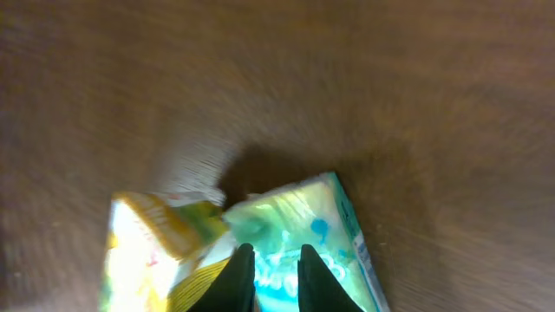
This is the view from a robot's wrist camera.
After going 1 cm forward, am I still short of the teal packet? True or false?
true
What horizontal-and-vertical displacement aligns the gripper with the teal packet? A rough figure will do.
right 1 cm / up 0 cm
